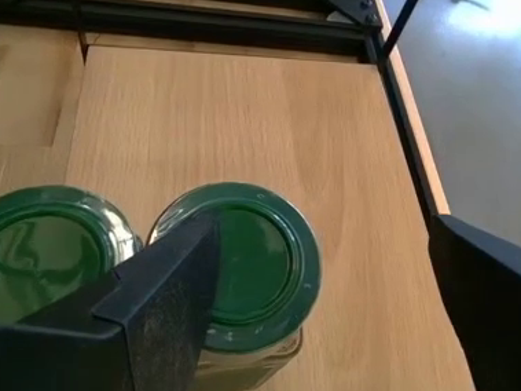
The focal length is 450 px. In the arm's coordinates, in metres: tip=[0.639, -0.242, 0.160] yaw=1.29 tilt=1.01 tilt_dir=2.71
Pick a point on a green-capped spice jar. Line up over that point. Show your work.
Green-capped spice jar: at (39, 242)
Going straight down, the gripper lands at: (314, 248)
Error right in the picture ≈ -0.068 m
Error up in the picture ≈ -0.004 m
Picture right, in the arm's axes = (cos(yaw), sin(yaw)) = (cos(1.29), sin(1.29)) = (0.277, 0.961)
Picture up, in the arm's axes = (-sin(yaw), cos(yaw)) = (-0.961, 0.277)
Move = error right × picture right + error up × picture up = -0.068 × (0.277, 0.961) + (-0.004) × (-0.961, 0.277) = (-0.015, -0.066) m
Goal = tip + move = (0.639, -0.242) + (-0.015, -0.066) = (0.624, -0.308) m
Distance to move = √((-0.015)² + (-0.066)²) = 0.068 m
Lined up before moving (within 0.02 m)? 0.068 ≥ 0.02, so no
